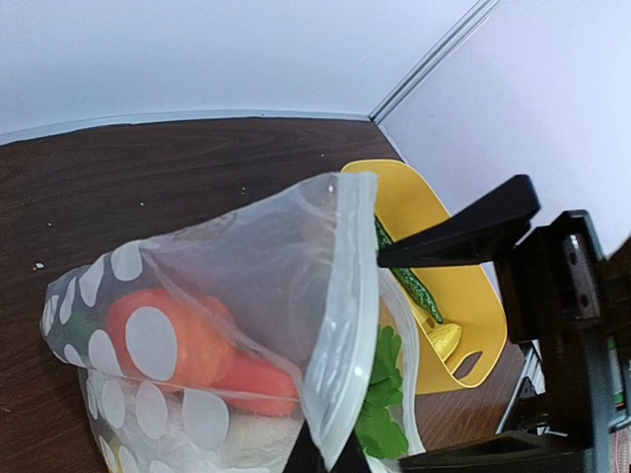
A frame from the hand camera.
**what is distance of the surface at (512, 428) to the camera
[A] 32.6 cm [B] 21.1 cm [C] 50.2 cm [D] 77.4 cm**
[C]

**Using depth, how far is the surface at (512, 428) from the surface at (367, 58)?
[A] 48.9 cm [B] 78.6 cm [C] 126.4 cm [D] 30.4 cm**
[B]

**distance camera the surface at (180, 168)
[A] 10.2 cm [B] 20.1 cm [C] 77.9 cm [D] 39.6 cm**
[D]

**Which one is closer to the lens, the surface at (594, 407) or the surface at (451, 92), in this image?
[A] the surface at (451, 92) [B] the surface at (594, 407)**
[B]

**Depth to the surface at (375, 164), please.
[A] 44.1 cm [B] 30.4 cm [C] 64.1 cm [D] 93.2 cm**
[A]

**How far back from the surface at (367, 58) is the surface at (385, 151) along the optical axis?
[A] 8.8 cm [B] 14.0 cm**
[B]

